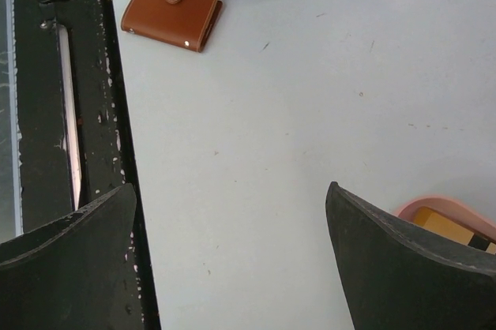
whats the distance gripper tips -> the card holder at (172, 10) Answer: The gap between the jaw tips and the card holder is about 31.2 centimetres.
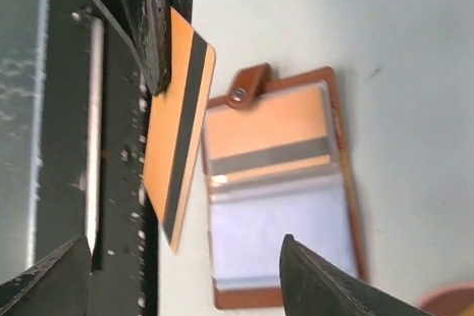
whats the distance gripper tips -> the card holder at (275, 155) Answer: The gap between the jaw tips and the card holder is about 17.6 centimetres.
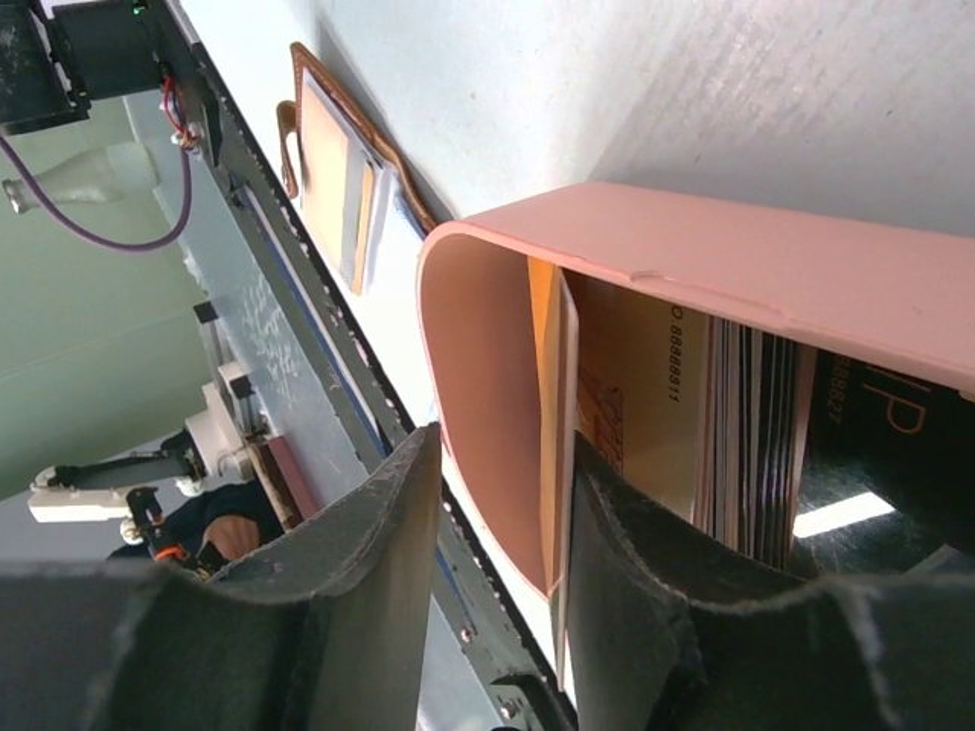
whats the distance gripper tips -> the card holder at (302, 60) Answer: The gap between the jaw tips and the card holder is about 19.3 centimetres.
